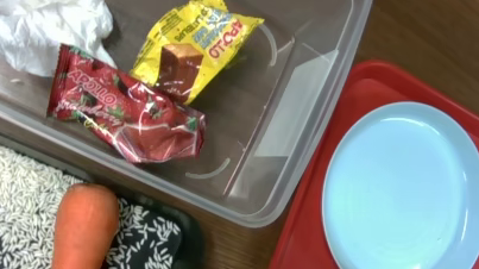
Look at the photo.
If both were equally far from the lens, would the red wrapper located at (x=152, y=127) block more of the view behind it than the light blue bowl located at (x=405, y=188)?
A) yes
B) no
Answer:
B)
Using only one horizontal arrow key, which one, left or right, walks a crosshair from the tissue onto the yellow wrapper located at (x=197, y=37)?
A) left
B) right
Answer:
B)
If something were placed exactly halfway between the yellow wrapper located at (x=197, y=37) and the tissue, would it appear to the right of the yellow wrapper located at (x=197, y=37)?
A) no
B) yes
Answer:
A)
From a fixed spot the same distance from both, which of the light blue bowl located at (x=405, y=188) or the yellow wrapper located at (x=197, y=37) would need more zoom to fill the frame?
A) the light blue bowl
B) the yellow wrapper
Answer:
B)
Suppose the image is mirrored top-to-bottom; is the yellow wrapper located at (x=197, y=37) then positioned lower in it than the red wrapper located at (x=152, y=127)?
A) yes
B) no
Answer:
A)
